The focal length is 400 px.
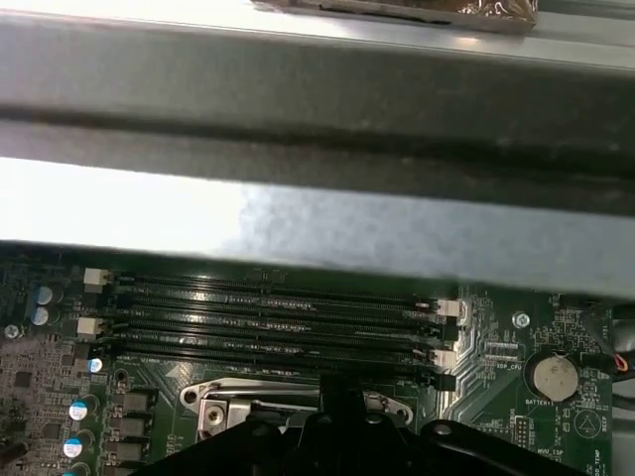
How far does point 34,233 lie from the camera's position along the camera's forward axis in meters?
0.03

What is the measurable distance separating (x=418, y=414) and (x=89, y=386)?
5.76 inches

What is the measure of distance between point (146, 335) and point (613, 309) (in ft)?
0.74

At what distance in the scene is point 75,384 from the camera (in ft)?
0.57

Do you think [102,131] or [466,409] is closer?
[102,131]

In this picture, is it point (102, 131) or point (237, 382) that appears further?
point (237, 382)

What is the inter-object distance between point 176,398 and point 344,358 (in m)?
0.08

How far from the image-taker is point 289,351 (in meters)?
0.17

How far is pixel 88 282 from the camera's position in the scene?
0.16 metres

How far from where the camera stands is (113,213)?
32 mm

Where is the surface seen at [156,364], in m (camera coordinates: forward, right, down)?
(0.174, -0.071, 0.054)

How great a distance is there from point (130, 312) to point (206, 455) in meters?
0.10

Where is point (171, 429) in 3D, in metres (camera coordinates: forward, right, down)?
(0.171, -0.063, 0.082)

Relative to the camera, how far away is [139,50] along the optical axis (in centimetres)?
3.2

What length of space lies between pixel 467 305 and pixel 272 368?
0.305 feet

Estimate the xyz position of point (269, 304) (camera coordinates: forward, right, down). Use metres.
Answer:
(0.177, -0.020, 0.028)

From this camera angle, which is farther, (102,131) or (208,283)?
(208,283)

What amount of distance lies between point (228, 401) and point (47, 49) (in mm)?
163

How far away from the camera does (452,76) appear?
3.3 cm

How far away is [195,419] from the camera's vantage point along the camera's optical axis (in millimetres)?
172

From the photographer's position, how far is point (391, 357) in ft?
0.57
